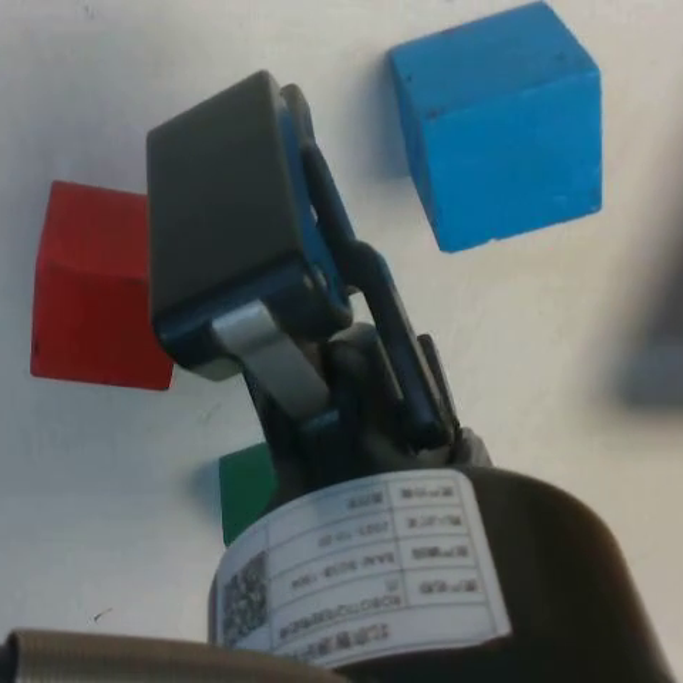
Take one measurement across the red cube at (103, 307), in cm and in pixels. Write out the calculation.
Actual size ≈ 6.9 cm
Endpoints: (99, 384), (111, 189)
Apparent size = sqrt((111 - 99)^2 + (384 - 189)^2) = 195 px
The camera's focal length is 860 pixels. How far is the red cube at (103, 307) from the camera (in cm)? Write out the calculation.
Depth = focal length * actual size / apparent size = 860 * 6.9 / 195 = 30.4 cm
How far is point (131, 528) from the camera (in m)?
0.443
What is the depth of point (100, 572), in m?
0.467
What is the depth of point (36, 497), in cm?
42.2
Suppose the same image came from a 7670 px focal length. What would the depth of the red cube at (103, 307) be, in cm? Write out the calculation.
Depth = focal length * actual size / apparent size = 7670 * 6.9 / 195 = 271.4 cm
